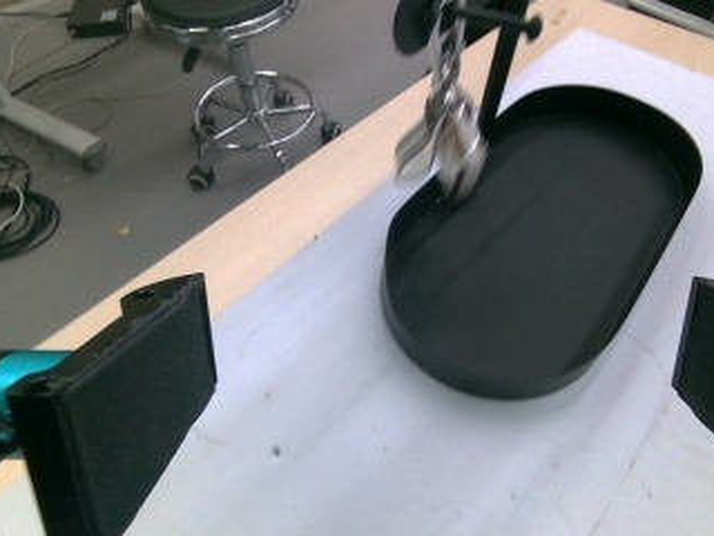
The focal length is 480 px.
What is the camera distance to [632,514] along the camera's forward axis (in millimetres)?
230

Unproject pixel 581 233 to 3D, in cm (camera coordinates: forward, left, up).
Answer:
(33.7, -16.2, 2.5)

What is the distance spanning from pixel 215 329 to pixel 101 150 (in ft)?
3.92

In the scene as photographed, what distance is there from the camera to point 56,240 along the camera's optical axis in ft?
3.86

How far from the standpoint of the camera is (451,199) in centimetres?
35.2

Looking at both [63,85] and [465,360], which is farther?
[63,85]

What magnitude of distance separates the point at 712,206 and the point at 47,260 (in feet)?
4.11

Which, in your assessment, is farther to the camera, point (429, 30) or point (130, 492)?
point (429, 30)

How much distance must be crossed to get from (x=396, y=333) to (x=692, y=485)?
0.573 feet

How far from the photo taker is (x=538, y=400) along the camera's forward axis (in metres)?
0.27

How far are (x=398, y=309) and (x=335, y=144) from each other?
192 mm

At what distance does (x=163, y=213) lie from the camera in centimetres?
121.4

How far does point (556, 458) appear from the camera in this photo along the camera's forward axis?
248mm

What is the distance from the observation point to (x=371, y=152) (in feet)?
1.39

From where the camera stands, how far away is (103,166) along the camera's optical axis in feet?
4.35

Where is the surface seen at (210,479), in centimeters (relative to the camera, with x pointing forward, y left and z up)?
(25.4, 7.4, -10.8)

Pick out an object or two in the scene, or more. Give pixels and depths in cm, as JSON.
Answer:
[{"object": "black oval tray", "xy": [547, 257], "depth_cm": 32.6}]

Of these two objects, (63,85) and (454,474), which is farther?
(63,85)
